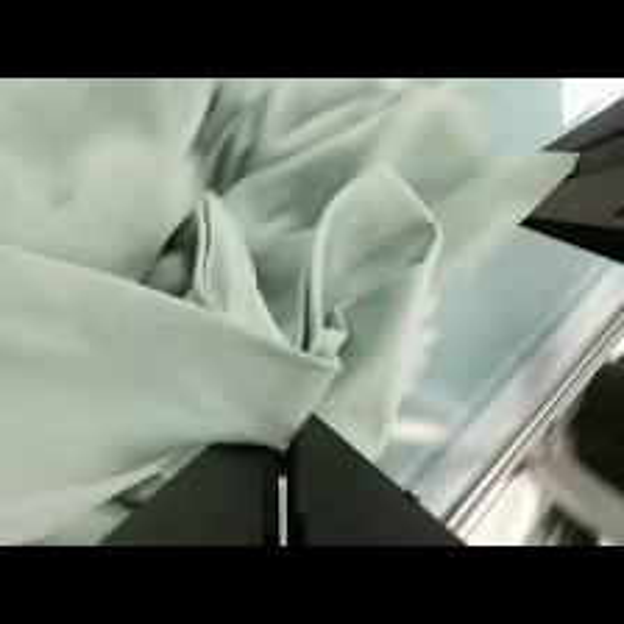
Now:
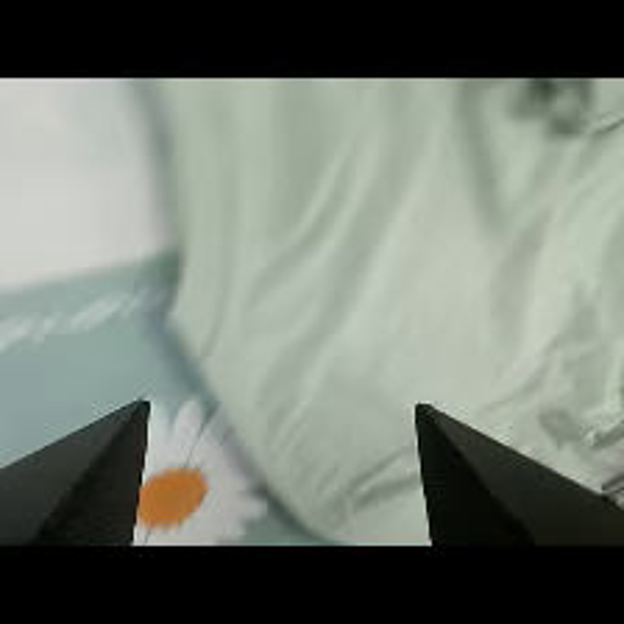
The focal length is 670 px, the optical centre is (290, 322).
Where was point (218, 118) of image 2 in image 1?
out of view
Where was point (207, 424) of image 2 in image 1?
out of view
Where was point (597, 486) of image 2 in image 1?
[474, 469]
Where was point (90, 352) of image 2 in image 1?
out of view
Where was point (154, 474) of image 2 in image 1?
out of view
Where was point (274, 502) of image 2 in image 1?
out of view
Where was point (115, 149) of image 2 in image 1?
out of view
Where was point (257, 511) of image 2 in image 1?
out of view
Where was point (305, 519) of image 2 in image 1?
out of view
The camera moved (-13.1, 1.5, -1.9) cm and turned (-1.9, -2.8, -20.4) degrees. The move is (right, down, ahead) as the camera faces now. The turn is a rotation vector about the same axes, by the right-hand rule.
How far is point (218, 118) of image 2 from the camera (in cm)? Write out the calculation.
Same point in image 1: out of view, so can't triangulate
Depth by eye ~ 26.3 cm
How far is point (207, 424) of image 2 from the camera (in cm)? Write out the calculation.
Same point in image 1: out of view, so can't triangulate
Depth by eye ~ 32.0 cm
